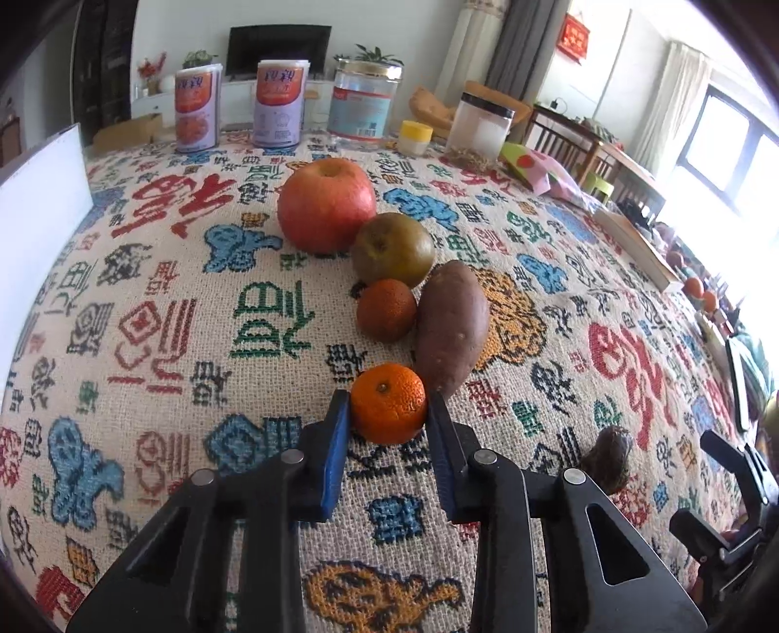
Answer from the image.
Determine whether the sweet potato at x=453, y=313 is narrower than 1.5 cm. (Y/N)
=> N
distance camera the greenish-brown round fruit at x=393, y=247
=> 15.5 cm
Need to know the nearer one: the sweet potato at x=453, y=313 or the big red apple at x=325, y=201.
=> the sweet potato
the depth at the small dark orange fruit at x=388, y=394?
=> 11.0 cm
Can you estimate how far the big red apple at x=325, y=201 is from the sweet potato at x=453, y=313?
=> 9.5 cm
